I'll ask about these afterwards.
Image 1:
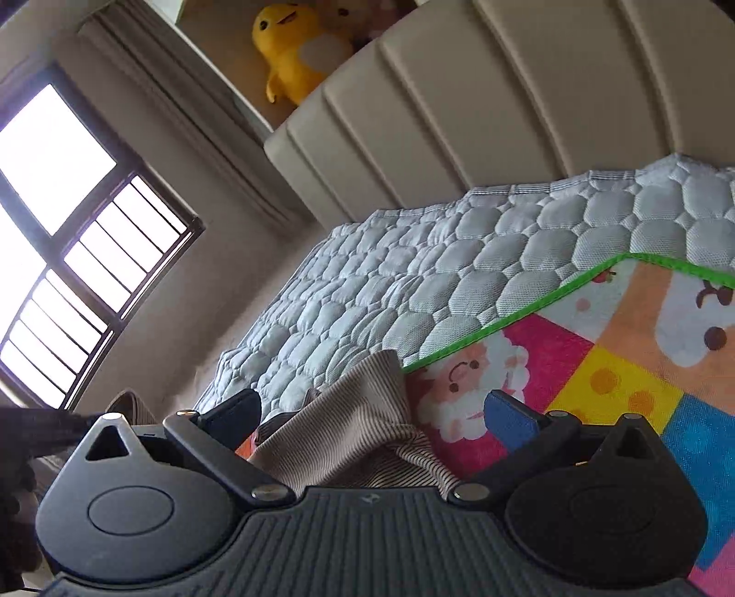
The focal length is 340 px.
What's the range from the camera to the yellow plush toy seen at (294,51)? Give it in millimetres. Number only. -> 714
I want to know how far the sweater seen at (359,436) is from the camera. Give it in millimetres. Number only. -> 312
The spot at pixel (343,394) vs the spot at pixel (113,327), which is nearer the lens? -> spot at pixel (343,394)
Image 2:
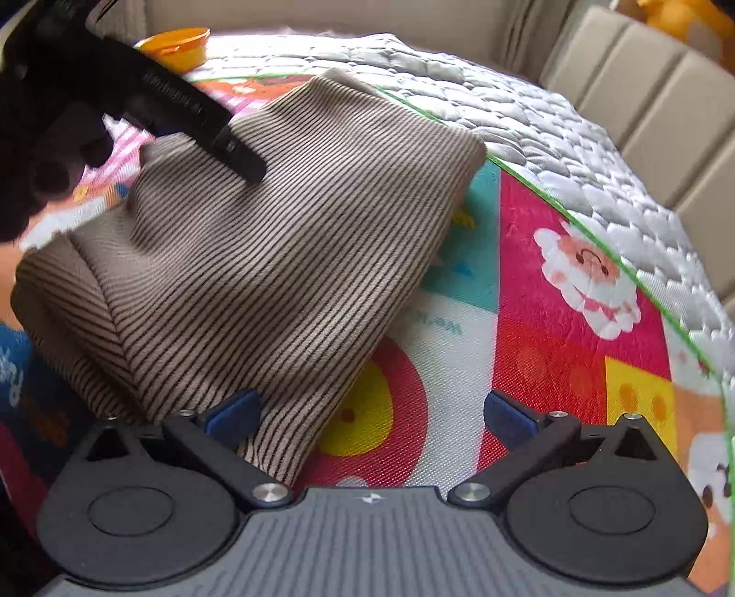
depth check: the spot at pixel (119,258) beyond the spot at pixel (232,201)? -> no
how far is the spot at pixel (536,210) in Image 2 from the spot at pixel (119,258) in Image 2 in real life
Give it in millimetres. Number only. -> 333
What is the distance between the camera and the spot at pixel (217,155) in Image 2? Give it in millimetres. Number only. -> 155
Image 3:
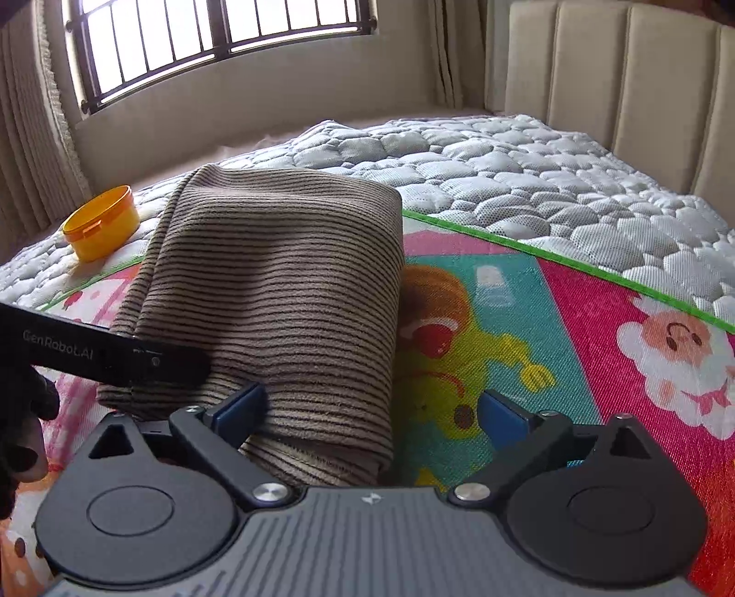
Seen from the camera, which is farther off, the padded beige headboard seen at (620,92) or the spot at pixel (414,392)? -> padded beige headboard seen at (620,92)
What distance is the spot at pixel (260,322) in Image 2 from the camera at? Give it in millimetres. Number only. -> 148
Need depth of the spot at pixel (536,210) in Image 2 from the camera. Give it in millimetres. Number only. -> 289
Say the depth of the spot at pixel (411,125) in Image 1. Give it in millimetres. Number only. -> 534
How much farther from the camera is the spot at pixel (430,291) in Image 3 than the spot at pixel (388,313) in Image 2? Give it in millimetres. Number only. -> 58
